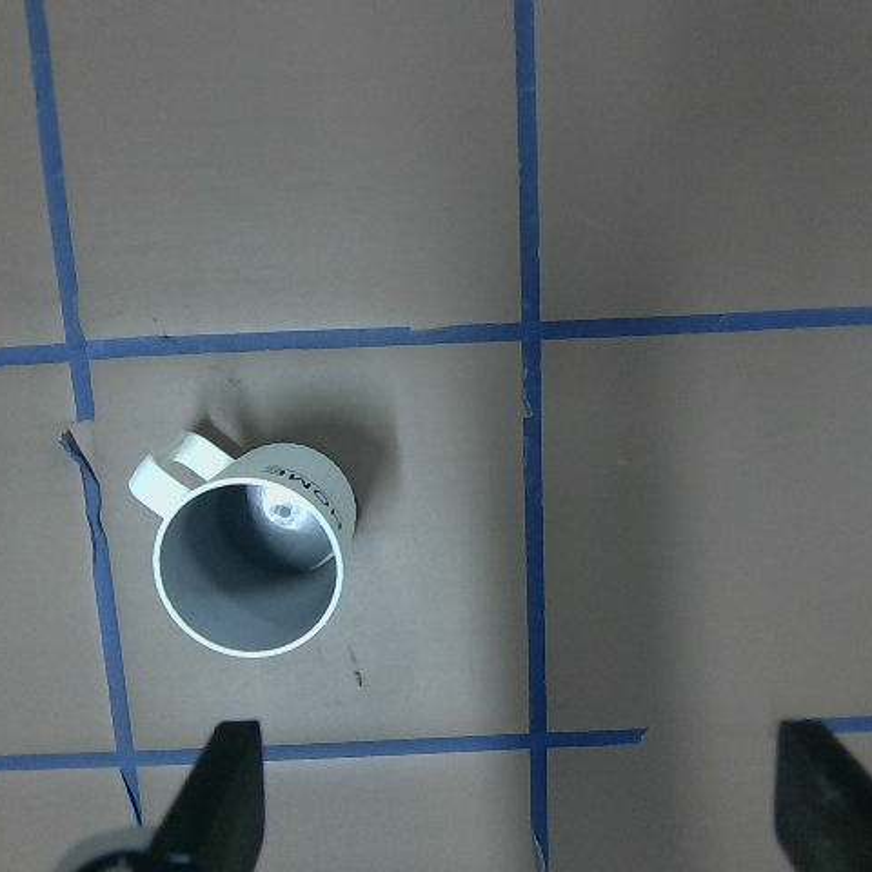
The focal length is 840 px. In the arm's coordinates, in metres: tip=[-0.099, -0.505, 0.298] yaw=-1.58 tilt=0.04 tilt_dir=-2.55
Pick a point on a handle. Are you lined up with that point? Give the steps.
Handle: pixel (155, 485)
Where the gripper would land: (463, 466)
Offset right in the image ≈ -0.141 m
Offset up in the image ≈ 0.009 m, after correcting for the viewing angle (in raw pixels, the point is below the landing spot)
Image right, in the arm's axes = (cos(yaw), sin(yaw)) = (cos(-1.58), sin(-1.58)) = (-0.009, -1.000)
Image up, in the arm's axes = (-sin(yaw), cos(yaw)) = (1.000, -0.009)
Move = offset right × image right + offset up × image up = -0.141 × (-0.009, -1.000) + 0.009 × (1.000, -0.009) = (0.010, 0.141) m
Target = tip + move = (-0.099, -0.505) + (0.010, 0.141) = (-0.089, -0.364) m
Length of the move = √(0.010² + 0.141²) = 0.141 m
Lined up (within 0.02 m)? 0.141 ≥ 0.02, so no
